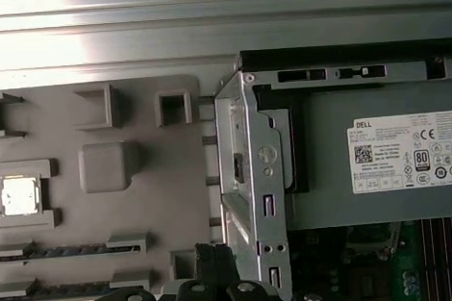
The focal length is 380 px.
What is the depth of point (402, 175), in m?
0.218
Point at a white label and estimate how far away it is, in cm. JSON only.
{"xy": [398, 152], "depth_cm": 21.8}
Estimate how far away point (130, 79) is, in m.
0.371
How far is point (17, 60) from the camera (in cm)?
37.7
